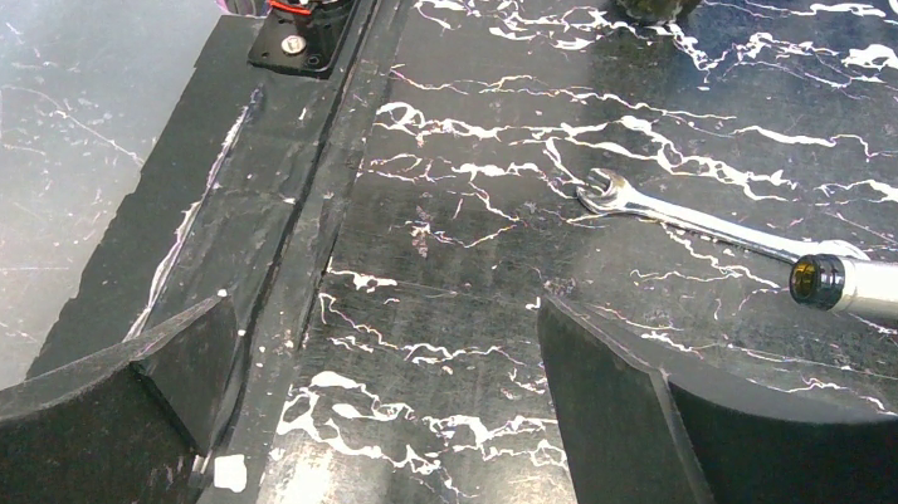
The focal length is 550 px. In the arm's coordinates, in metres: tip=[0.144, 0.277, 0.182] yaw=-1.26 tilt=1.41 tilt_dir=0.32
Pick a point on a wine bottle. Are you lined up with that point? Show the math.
Wine bottle: at (834, 282)
Going straight down, the gripper lands at: (397, 431)
Offset right in the picture ≈ 0.214 m
Offset up in the picture ≈ 0.053 m
Picture right, in the arm's axes = (cos(yaw), sin(yaw)) = (cos(-1.26), sin(-1.26)) = (0.306, -0.952)
Picture up, in the arm's axes = (-sin(yaw), cos(yaw)) = (0.952, 0.306)
Move = offset right × picture right + offset up × picture up = 0.214 × (0.306, -0.952) + 0.053 × (0.952, 0.306) = (0.116, -0.188) m
New position = tip + move = (0.144, 0.277) + (0.116, -0.188) = (0.260, 0.089) m
Distance to move = √(0.116² + (-0.188)²) = 0.221 m
Lined up (within 0.02 m)? 0.221 ≥ 0.02, so no
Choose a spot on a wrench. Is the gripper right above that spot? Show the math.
Wrench: at (609, 199)
Going straight down, the gripper lands at: (397, 431)
Offset right in the picture ≈ 0.140 m
Offset up in the picture ≈ 0.141 m
Picture right, in the arm's axes = (cos(yaw), sin(yaw)) = (cos(-1.26), sin(-1.26)) = (0.306, -0.952)
Picture up, in the arm's axes = (-sin(yaw), cos(yaw)) = (0.952, 0.306)
Move = offset right × picture right + offset up × picture up = 0.140 × (0.306, -0.952) + 0.141 × (0.952, 0.306) = (0.177, -0.090) m
New position = tip + move = (0.144, 0.277) + (0.177, -0.090) = (0.321, 0.187) m
Distance to move = √(0.177² + (-0.090)²) = 0.199 m
Lined up (within 0.02 m)? 0.199 ≥ 0.02, so no
